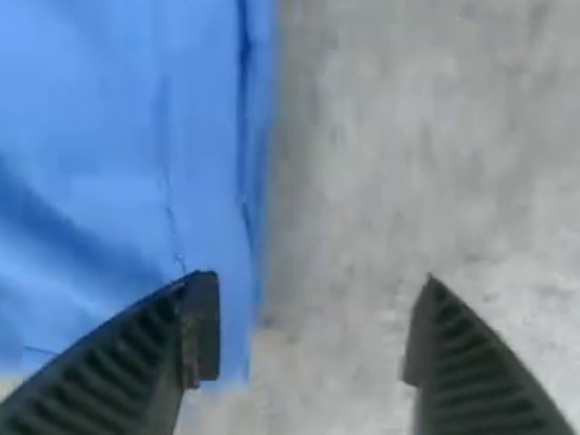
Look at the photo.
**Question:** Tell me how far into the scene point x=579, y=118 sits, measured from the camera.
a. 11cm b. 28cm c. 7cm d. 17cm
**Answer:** d

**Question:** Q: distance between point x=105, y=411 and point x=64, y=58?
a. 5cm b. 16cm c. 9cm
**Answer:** c

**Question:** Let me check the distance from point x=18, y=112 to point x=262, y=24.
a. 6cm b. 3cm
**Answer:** a

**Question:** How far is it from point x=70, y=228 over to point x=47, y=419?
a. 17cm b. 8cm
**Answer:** b

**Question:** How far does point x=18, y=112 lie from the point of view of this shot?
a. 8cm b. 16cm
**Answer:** b

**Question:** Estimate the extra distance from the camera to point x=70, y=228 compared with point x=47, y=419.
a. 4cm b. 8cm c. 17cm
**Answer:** b

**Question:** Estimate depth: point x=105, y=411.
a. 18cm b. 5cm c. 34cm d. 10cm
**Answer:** d

